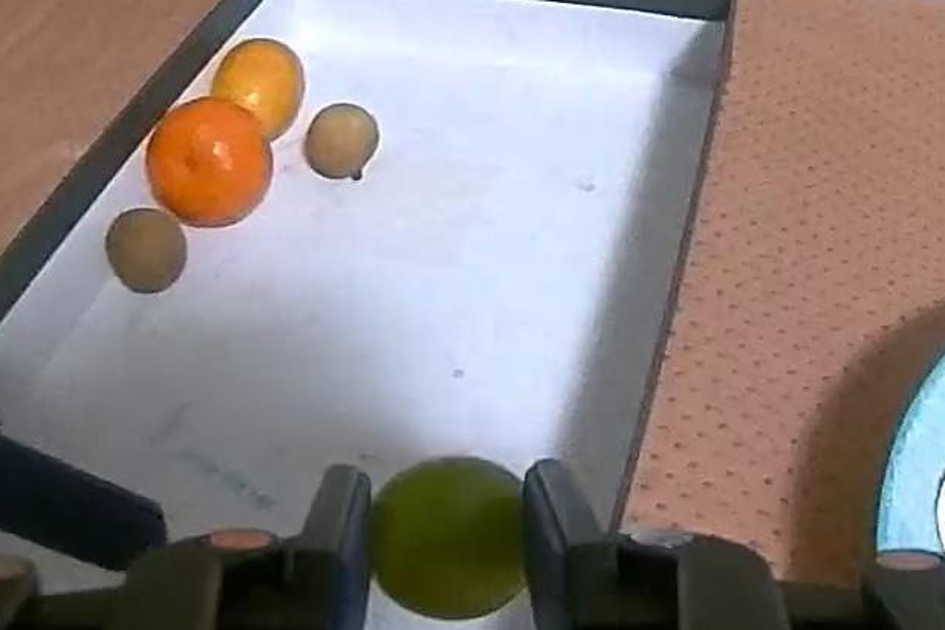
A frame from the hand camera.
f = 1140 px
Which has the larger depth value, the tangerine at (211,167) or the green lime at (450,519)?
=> tangerine
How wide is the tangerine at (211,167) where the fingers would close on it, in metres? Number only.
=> 0.039
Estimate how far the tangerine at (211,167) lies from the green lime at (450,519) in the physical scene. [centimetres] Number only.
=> 21.6
